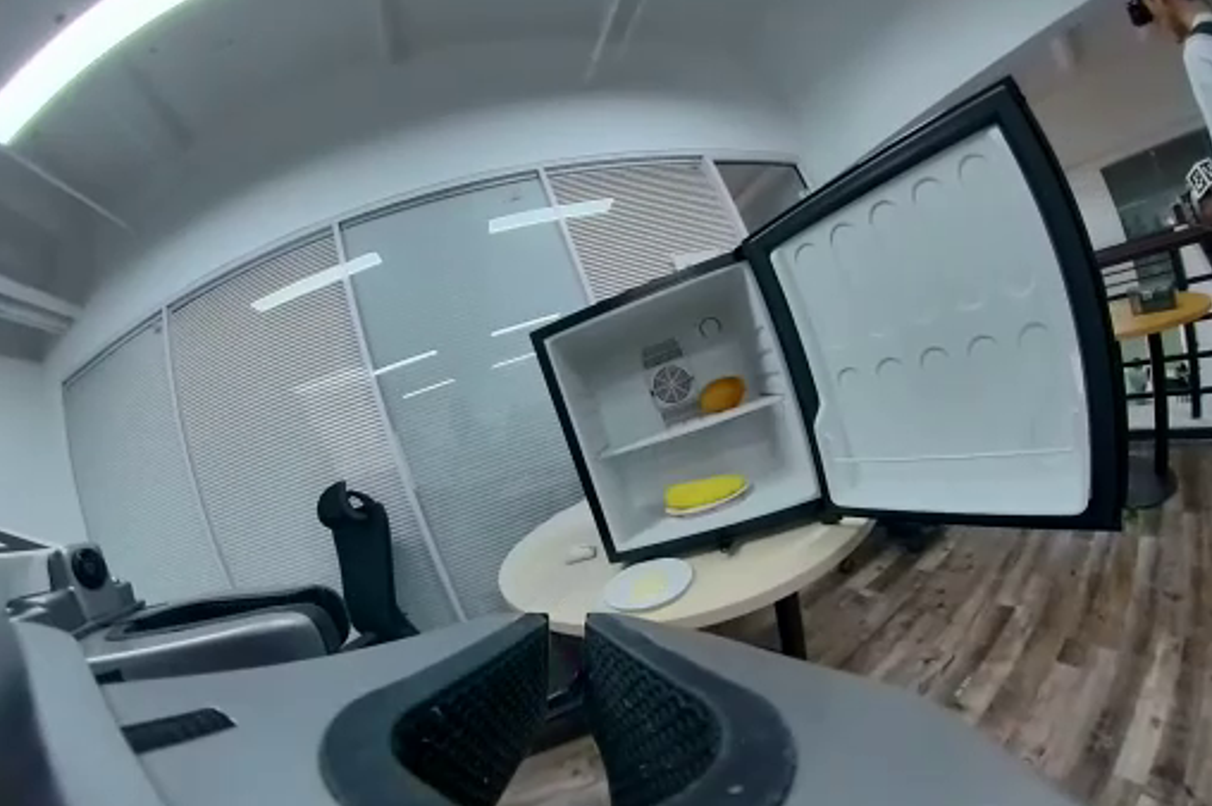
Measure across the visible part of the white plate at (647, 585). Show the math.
Actual size ≈ 14.7 cm
Edges: (608, 603), (689, 568)
Size in pixels = √((689 - 608)² + (603 - 568)²) = 88 px
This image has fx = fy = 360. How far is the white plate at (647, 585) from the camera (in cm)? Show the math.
Distance = focal length · actual size / size in pixels = 360 · 14.7 / 88 = 60.1 cm
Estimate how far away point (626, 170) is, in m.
1.798
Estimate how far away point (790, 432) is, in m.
0.585
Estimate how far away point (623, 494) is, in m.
0.746
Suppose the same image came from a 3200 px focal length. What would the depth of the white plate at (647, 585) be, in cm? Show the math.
Distance = focal length · actual size / size in pixels = 3200 · 14.7 / 88 = 534.5 cm
